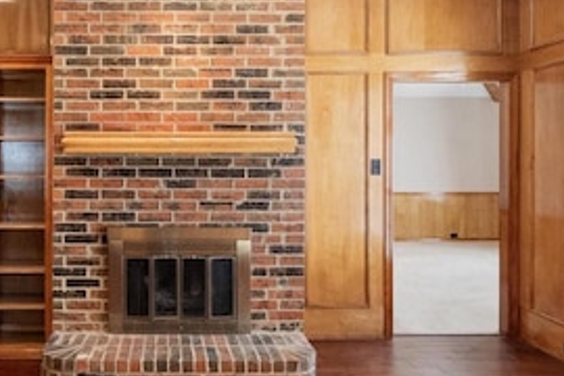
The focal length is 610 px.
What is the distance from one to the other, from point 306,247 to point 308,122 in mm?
902

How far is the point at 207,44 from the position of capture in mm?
3794

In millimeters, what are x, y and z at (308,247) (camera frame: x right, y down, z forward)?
(158, 423, 4498)

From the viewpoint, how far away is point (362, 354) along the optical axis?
4.22m

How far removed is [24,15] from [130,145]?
1.45 metres

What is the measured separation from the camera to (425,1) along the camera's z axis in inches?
182

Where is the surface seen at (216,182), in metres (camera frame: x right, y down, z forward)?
(-0.43, -0.04, 3.82)

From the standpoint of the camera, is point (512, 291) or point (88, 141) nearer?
point (88, 141)

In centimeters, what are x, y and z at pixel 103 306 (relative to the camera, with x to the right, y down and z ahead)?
(-113, 74, 373)

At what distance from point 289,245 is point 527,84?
2109mm

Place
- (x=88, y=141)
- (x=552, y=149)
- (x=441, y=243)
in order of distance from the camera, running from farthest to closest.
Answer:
(x=441, y=243) → (x=552, y=149) → (x=88, y=141)

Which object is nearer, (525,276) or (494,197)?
(525,276)

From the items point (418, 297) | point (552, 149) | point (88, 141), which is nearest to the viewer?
point (88, 141)

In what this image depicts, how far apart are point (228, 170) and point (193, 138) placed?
0.39 m

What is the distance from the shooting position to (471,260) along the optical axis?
8256mm

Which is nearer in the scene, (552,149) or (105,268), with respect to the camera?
(105,268)

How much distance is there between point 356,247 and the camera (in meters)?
4.55

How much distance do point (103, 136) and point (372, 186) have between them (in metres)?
2.03

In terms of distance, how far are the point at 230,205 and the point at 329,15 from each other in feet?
5.36

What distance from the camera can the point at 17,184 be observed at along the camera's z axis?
429 cm

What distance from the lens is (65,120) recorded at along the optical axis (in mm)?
3651

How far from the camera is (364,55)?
4.54 m

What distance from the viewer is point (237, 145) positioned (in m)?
3.64
